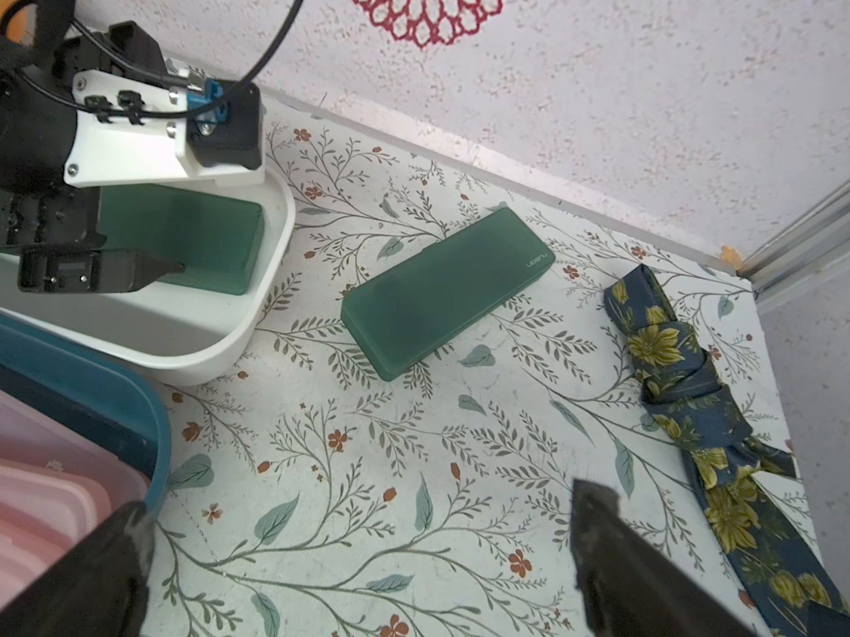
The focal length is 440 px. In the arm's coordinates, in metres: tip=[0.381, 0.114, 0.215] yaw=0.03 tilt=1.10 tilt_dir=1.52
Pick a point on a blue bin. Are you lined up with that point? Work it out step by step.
Blue bin: at (14, 332)
Spot straight below the gripper: (306, 586)
Offset right in the image: about -0.173 m
Offset up in the image: about 0.101 m
Image right, in the arm's axes = (cos(yaw), sin(yaw)) = (cos(0.03), sin(0.03)) = (1.000, 0.030)
Image up, in the arm's axes = (-sin(yaw), cos(yaw)) = (-0.030, 1.000)
Move = offset right * image right + offset up * image up = -0.173 * (1.000, 0.030) + 0.101 * (-0.030, 1.000) = (-0.176, 0.096) m
Goal = tip + move = (0.381, 0.114) + (-0.176, 0.096) = (0.205, 0.210) m
Length of the move = sqrt((-0.176)^2 + 0.096^2) = 0.200 m
Lined up (within 0.02 m)? 0.200 >= 0.02, so no
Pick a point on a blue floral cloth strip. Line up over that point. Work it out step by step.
Blue floral cloth strip: at (689, 385)
Spot straight below the gripper: (306, 586)
Offset right in the image: about 0.277 m
Offset up in the image: about 0.124 m
Image right, in the arm's axes = (cos(yaw), sin(yaw)) = (cos(0.03), sin(0.03)) = (1.000, 0.030)
Image up, in the arm's axes = (-sin(yaw), cos(yaw)) = (-0.030, 1.000)
Move = offset right * image right + offset up * image up = 0.277 * (1.000, 0.030) + 0.124 * (-0.030, 1.000) = (0.273, 0.132) m
Goal = tip + move = (0.381, 0.114) + (0.273, 0.132) = (0.654, 0.246) m
Length of the move = sqrt(0.273^2 + 0.132^2) = 0.303 m
Lined up already (within 0.02 m)? 0.303 >= 0.02, so no
